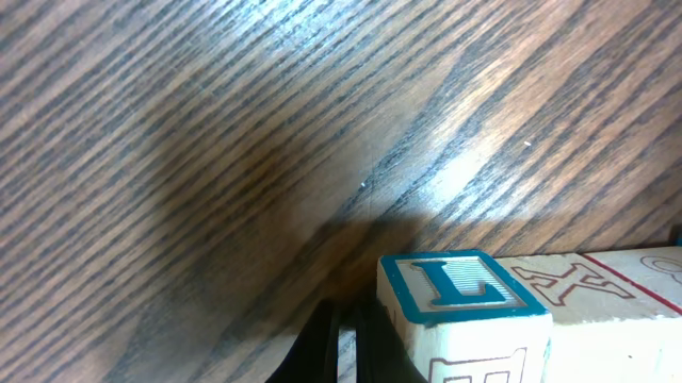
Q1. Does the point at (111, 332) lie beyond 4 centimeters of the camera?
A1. Yes.

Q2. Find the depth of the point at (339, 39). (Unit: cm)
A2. Roughly 7.7 centimeters.

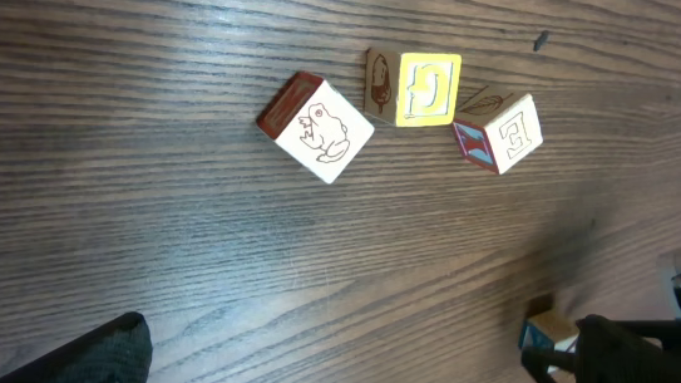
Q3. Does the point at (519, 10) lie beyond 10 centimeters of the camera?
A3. Yes.

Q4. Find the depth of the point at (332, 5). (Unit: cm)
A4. Roughly 17.1 centimeters.

